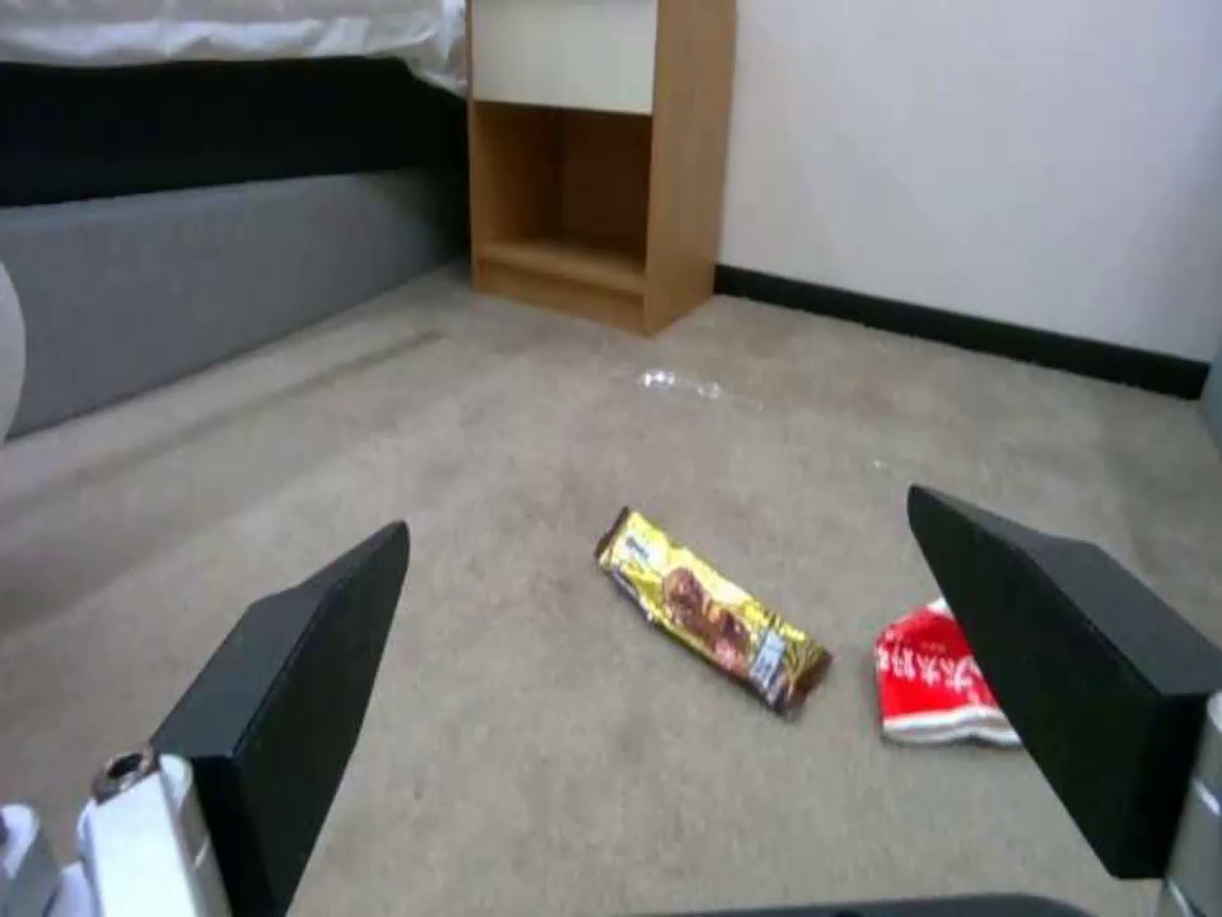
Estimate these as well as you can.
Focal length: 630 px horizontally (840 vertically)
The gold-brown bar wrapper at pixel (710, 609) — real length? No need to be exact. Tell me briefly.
Looks like 20 centimetres.
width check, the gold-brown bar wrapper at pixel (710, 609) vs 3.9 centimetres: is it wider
Yes
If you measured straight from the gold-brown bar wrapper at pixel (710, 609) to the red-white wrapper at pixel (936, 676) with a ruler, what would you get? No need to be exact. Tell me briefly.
roughly 17 centimetres
